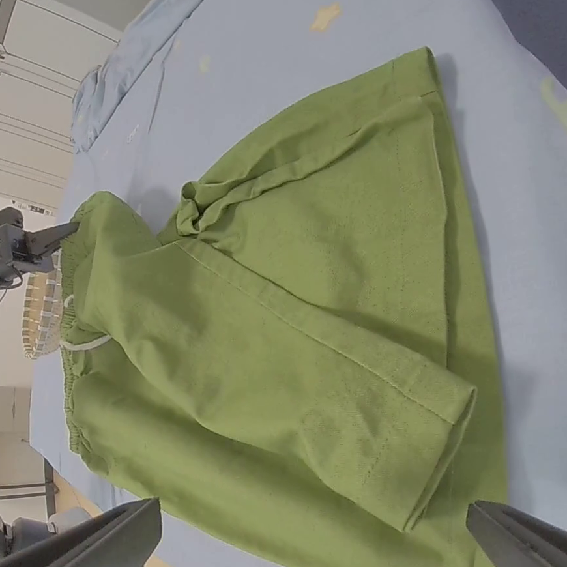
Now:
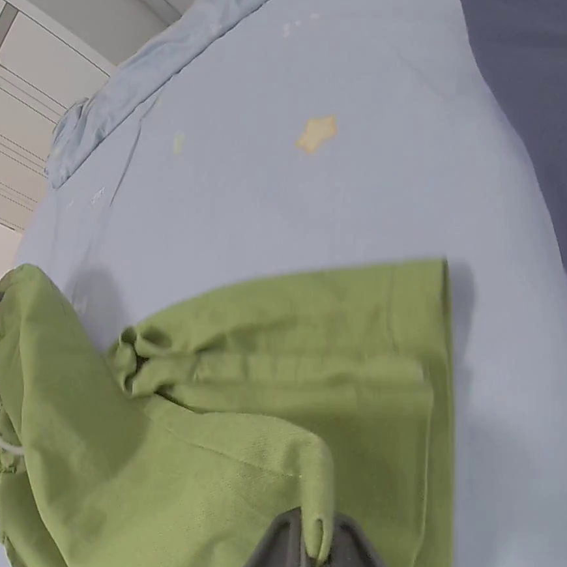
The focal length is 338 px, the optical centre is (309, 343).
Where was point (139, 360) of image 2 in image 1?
[201, 208]
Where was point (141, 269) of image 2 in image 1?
[190, 158]
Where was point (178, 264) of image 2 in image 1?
[225, 138]
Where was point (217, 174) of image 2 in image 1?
[247, 69]
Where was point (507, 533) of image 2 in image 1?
[513, 201]
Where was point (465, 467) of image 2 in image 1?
[470, 167]
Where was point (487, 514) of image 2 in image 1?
[494, 192]
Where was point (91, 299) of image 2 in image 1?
[146, 203]
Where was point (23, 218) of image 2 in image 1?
[53, 197]
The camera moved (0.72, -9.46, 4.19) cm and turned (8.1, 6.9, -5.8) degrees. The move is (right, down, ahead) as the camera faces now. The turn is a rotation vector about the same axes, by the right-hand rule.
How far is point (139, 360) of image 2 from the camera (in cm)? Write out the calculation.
Match in image 1: (201, 208)
Lens distortion: too large to triangulate
Estimated depth ≈ 20.9 cm
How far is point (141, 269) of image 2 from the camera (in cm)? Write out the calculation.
Match in image 1: (190, 158)
Lens distortion: too large to triangulate
Estimated depth ≈ 28.1 cm
